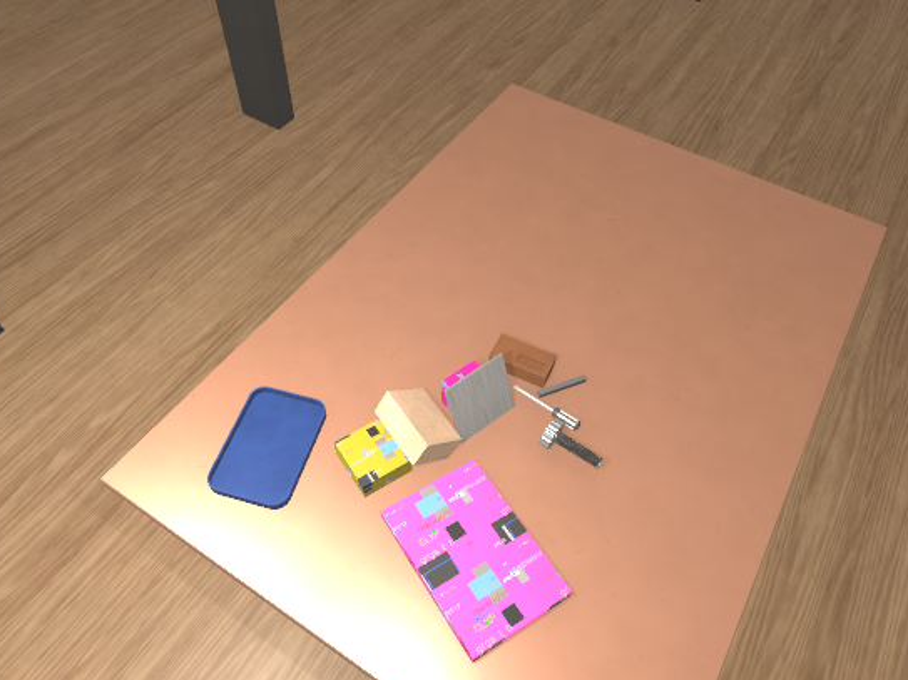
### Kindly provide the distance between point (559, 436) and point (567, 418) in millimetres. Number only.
47

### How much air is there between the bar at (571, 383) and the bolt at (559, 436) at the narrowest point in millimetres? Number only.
58

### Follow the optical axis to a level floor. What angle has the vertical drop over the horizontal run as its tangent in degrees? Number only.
52

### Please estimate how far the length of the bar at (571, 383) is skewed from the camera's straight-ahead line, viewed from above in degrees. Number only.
63

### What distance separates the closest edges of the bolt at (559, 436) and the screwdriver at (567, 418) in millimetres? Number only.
14

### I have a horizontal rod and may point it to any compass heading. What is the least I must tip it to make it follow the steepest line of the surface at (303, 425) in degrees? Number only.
1

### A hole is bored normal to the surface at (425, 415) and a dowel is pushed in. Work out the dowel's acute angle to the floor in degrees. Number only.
57

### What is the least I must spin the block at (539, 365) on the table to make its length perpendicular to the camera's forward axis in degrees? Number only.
25

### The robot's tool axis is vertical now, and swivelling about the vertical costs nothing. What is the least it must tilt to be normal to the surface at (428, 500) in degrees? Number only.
0

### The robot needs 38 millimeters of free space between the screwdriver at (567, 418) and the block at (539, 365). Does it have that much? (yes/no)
no

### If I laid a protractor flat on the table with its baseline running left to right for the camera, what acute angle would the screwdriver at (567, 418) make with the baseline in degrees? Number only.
37

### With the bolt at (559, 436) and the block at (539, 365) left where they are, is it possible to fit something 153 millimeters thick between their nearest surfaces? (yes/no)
no

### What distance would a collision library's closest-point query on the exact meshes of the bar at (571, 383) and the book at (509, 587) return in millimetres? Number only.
163

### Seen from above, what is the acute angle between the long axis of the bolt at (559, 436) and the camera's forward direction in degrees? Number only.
58

